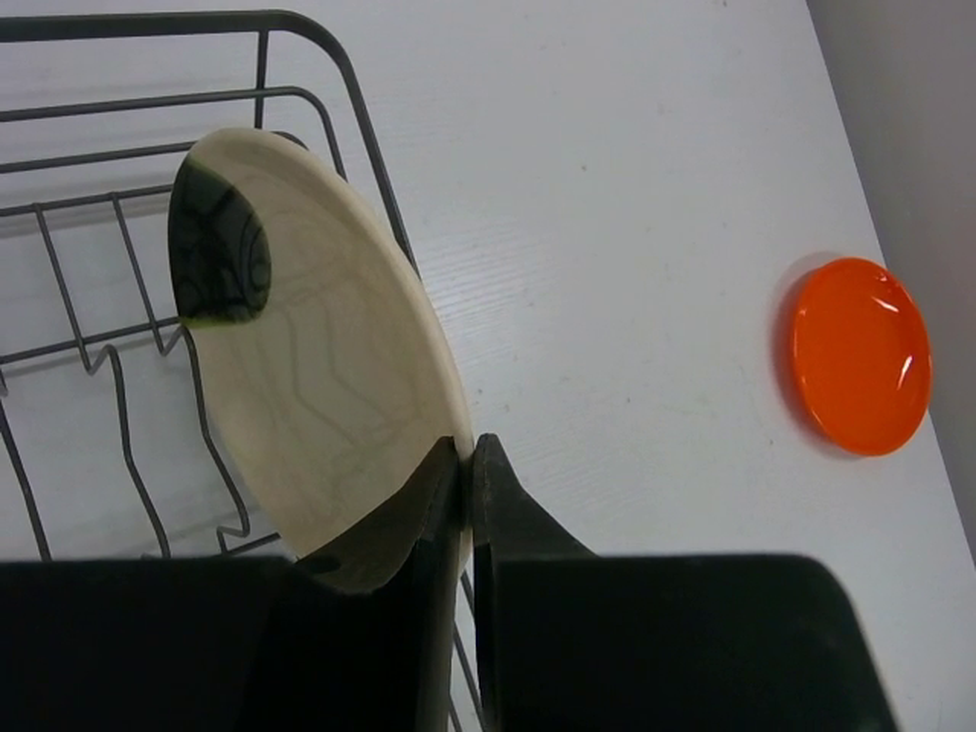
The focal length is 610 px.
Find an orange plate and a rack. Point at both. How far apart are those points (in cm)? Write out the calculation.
Orange plate: pixel (859, 343), depth ≈ 46.4 cm
Rack: pixel (96, 349), depth ≈ 28.0 cm
Gap across the image ≈ 47.1 cm
Depth gap = 46.4 - 28.0 = 18.4 cm
Total distance = √(gap across the image² + depth gap²) = √(47.1² + 18.4²) = 50.6 cm
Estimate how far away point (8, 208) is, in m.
0.271
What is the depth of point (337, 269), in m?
0.169
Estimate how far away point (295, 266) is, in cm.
17.8
